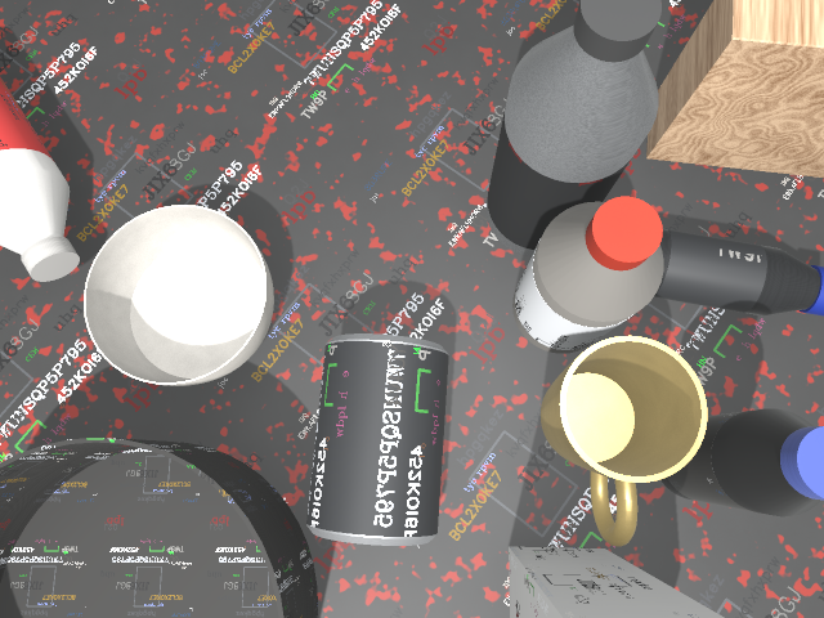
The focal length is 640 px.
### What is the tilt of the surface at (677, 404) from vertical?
3 deg

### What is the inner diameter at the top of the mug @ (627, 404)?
66 mm

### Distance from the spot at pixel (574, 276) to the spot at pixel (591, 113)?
74 mm

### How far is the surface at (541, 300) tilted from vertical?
0 deg

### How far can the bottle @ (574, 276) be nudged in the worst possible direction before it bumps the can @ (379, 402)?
52 mm

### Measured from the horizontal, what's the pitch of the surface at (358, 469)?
10 deg

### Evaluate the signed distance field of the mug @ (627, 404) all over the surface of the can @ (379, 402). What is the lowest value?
58 mm

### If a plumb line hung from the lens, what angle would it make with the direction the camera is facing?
13 deg

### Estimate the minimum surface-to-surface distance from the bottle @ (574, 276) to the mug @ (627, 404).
6 mm

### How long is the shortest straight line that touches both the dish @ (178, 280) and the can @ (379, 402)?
41 mm

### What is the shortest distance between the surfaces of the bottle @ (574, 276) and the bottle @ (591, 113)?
4 mm

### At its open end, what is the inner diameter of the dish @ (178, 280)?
110 mm

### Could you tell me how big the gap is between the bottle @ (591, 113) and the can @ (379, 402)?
87 mm

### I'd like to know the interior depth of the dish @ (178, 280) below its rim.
43 mm

